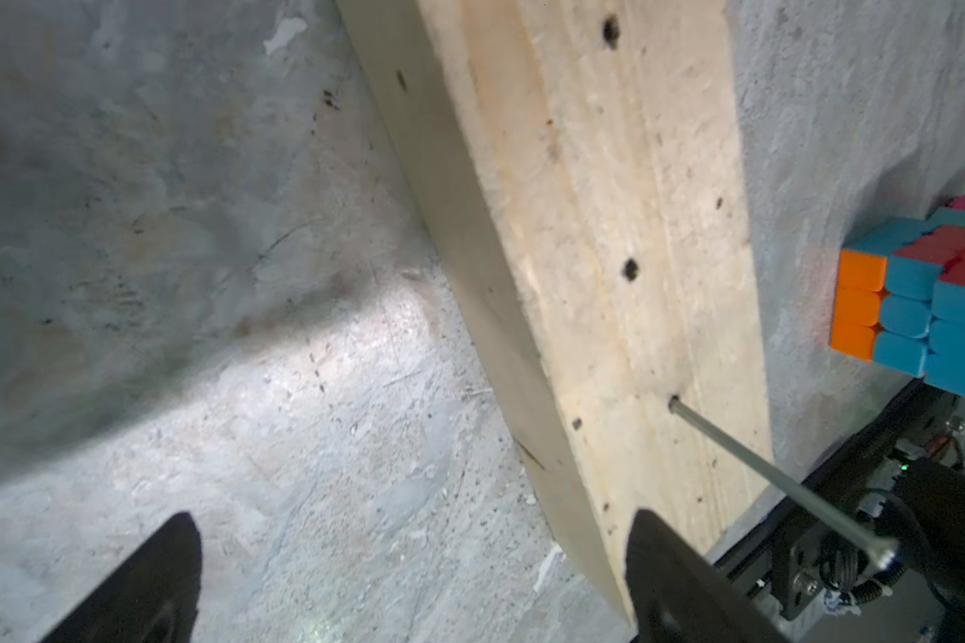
Which way should you move, and how far in each direction, so you point directly at the wooden block at pixel 538,18? I need it in cm.
Answer: Right by 2.5 centimeters, up by 8.4 centimeters
Moving forward 6 centimeters along where it's aimed, does the hand stay short of the wooden block at pixel 538,18?
Answer: No
